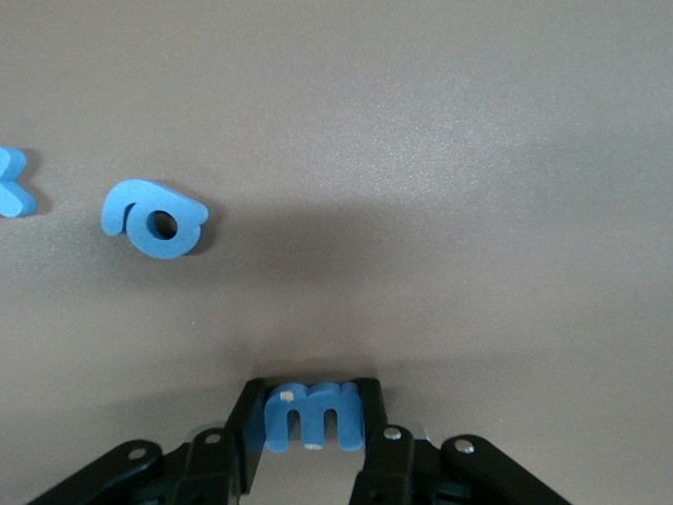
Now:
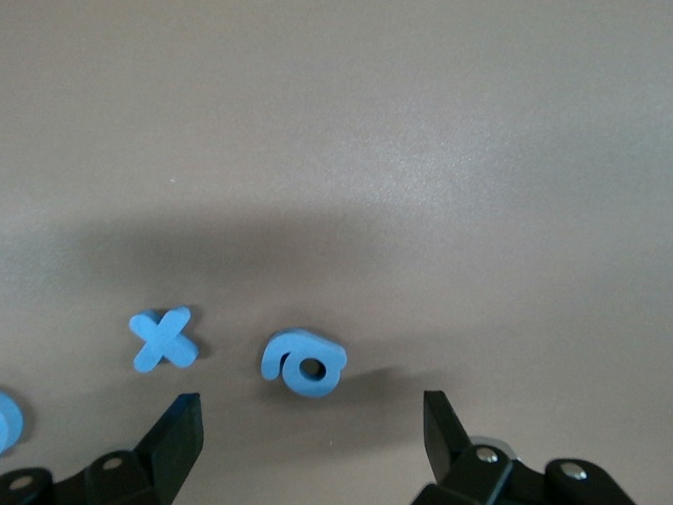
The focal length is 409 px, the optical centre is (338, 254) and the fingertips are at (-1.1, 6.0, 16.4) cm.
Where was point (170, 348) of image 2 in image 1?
out of view
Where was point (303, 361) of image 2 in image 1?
[151, 214]
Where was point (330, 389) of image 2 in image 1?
[184, 250]
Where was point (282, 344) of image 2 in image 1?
[126, 193]
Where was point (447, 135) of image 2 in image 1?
out of view
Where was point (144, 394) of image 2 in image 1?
out of view
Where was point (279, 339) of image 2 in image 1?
[122, 187]
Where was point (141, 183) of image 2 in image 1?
out of view
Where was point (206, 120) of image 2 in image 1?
out of view
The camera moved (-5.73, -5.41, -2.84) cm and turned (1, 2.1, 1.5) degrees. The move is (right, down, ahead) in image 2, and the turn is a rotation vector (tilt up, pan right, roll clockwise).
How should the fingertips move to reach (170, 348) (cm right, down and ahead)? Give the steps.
Match in image 1: out of view, so can't triangulate
Depth by eye ≈ 16.6 cm
Right of the camera = (x - centre x) * depth / focal length = (170 - 338) * 16.6 / 409 = -6.8 cm
Down from the camera = (y - centre y) * depth / focal length = (348 - 254) * 16.6 / 409 = 3.8 cm
Offset = (right, down, depth) - fingertips = (-6.8, 3.8, 16.6) - (-1.1, 6.0, 16.4) = (-5.7, -2.2, 0.2) cm
Is that point where the fingertips would close? no
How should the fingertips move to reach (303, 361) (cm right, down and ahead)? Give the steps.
Match in image 1: (151, 214)
Lens distortion: small
With the camera's turn undone = (151, 214) rotated by (-1, -2.1, -1.5) degrees = (132, 226)
Shift in x = 132 - 303 = -171 px
Pixels from centre = 132 - 338 = -206 px
Depth = (focal length * move right - pixels from centre * move ahead) / shift = (409 * (-5.73) - (-206) * (-2.84)) / (-171) = (-2343.57 - 585.04) / (-171) = -2928.61 / (-171) = 17.1 cm
Right of the camera = (x - centre x) * depth / focal length = (303 - 338) * 17.1 / 409 = -1.5 cm
Down from the camera = (y - centre y) * depth / focal length = (361 - 254) * 17.1 / 409 = 4.5 cm
Offset = (right, down, depth) - fingertips = (-1.5, 4.5, 17.1) - (-1.1, 6.0, 16.4) = (-0.4, -1.5, 0.7) cm
Is that point where the fingertips would close? maybe
